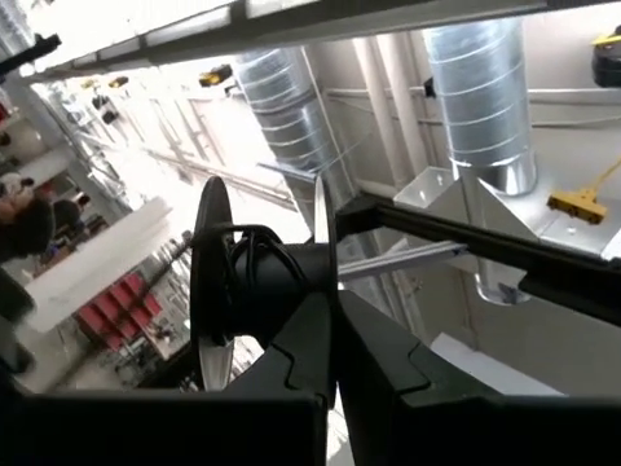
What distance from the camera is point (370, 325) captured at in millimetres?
81

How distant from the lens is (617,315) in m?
0.47

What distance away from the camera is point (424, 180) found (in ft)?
7.28

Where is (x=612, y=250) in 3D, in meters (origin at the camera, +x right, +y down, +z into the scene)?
(1.052, 0.062, 1.513)

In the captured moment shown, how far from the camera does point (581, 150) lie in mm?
1855

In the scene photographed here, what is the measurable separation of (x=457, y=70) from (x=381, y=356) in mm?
1570

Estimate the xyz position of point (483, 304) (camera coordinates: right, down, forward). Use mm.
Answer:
(1271, 532, 3163)

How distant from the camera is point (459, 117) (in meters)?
1.57

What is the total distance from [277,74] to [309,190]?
0.86 meters

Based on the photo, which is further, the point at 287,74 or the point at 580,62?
the point at 287,74

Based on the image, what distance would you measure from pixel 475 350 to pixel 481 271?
5.758ft

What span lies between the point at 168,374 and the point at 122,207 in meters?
5.16

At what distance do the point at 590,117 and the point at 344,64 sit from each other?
1.34m

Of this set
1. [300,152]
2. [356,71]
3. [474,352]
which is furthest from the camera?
[474,352]

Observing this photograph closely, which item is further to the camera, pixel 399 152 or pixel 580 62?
pixel 399 152

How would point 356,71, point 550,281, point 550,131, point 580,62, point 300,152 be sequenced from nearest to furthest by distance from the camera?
point 550,281 → point 580,62 → point 550,131 → point 356,71 → point 300,152

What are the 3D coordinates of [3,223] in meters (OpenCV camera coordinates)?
(-1.579, -0.050, 2.043)

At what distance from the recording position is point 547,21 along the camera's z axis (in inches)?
63.18

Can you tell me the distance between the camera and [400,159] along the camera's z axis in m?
2.63

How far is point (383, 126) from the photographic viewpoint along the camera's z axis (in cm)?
247.4

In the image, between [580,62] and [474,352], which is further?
[474,352]

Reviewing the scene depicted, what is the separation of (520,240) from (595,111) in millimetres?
1491

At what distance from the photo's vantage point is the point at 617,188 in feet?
6.00
